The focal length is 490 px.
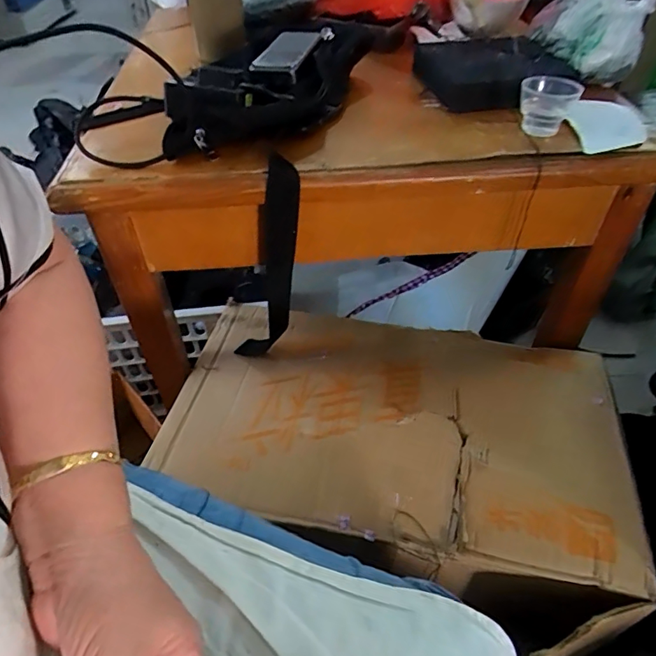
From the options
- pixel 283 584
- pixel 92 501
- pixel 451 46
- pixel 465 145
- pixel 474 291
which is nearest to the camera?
pixel 92 501

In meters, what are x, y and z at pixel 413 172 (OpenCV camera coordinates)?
(0.081, -0.146, 0.461)

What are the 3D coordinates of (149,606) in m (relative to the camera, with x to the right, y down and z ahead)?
(-0.092, 0.143, 0.253)

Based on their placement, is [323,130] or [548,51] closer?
[323,130]

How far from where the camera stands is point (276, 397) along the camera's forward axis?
609 mm

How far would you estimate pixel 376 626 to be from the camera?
310 mm

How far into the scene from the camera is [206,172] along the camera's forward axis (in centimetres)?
46.0

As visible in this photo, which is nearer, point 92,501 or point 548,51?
point 92,501

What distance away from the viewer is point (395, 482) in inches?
21.47

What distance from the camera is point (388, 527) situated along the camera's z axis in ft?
1.73

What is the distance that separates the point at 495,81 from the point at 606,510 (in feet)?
1.52

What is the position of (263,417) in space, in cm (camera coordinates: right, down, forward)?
(-7.8, 10.8, 59.4)

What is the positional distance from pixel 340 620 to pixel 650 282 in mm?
1078

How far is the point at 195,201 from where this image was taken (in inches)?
18.11

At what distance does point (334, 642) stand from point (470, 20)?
0.72m

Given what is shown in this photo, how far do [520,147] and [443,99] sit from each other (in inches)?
5.10

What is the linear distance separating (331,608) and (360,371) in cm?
34.7

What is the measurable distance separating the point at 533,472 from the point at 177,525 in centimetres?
38.4

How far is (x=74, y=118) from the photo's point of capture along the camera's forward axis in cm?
160.2

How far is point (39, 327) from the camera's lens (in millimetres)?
286

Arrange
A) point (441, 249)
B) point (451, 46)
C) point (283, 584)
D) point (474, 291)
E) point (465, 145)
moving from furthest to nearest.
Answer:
point (474, 291) > point (451, 46) > point (441, 249) > point (465, 145) > point (283, 584)

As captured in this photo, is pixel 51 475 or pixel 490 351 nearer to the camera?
pixel 51 475

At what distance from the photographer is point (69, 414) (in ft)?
0.90
